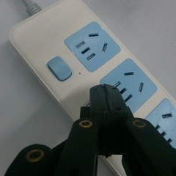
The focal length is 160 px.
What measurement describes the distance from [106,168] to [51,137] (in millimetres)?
50

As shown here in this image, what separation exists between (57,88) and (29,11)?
0.260 feet

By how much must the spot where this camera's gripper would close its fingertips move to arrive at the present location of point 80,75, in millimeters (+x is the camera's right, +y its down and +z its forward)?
(-15, -17, 5)

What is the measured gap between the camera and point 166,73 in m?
0.163

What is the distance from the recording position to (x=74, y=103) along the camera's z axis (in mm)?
114

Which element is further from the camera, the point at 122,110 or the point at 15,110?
the point at 15,110

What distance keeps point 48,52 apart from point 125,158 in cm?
8.9

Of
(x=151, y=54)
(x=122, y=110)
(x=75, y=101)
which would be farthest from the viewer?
(x=151, y=54)

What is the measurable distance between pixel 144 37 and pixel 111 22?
1.52 inches

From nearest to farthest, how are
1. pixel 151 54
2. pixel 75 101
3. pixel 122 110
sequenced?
pixel 122 110
pixel 75 101
pixel 151 54

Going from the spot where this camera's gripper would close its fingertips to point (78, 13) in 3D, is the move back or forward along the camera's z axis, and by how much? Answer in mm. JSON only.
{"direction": "forward", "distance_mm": 19}

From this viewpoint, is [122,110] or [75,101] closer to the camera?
[122,110]

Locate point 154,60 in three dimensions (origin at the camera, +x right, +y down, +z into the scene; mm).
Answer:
(70, -29, 166)

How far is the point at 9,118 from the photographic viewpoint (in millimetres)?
131

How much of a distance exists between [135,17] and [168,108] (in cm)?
10.9

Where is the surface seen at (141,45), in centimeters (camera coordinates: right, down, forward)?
(5.6, -4.6, 16.8)

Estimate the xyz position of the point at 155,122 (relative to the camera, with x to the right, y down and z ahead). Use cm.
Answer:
(5.0, 2.6, 11.7)

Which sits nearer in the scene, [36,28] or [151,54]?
[36,28]

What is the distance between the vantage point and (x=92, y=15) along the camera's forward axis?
13.4 cm

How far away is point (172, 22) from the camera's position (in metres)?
0.183

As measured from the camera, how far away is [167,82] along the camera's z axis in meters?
0.161

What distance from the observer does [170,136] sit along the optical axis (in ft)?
0.382

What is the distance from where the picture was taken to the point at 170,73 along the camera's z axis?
0.164 meters

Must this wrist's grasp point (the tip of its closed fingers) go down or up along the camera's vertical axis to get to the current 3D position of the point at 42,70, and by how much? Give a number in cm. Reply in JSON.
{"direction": "up", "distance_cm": 2.0}

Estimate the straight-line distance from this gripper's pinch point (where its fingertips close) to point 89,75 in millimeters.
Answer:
20

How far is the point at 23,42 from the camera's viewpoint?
12.0cm

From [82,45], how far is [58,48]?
19 mm
